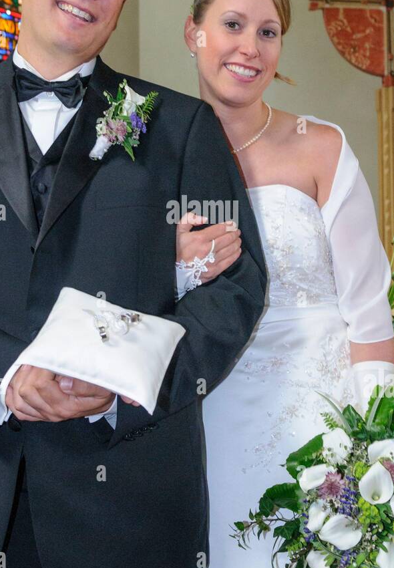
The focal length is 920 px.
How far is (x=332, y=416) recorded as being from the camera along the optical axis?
2.04 metres

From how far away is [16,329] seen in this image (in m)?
1.63

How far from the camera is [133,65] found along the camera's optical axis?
8757 millimetres

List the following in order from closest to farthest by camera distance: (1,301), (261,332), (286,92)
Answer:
(1,301) < (261,332) < (286,92)

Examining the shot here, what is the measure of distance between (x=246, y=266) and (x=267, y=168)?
33.6 inches

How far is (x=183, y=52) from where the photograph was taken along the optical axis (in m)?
8.81

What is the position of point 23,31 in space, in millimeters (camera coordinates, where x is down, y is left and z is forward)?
(-512, 353, 1838)

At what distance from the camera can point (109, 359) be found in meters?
1.40

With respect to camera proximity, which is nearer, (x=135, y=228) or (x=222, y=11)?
(x=135, y=228)

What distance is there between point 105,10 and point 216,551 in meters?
1.31

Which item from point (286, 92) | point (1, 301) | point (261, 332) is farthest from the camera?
point (286, 92)

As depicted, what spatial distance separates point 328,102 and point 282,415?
24.7 feet

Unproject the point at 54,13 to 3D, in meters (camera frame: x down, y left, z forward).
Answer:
(-0.52, 0.28, 1.75)

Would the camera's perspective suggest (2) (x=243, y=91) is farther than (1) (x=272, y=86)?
No

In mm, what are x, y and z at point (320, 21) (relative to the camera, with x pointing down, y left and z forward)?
(-2777, -1302, 9561)

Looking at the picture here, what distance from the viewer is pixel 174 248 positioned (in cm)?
173

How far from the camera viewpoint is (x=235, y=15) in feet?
8.07

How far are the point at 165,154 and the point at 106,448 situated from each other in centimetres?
56

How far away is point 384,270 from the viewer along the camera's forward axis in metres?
2.50

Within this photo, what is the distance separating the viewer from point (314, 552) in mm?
1872

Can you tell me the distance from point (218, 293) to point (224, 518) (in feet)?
2.79

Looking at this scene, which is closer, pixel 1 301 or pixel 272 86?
pixel 1 301

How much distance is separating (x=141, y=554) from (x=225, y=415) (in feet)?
2.61
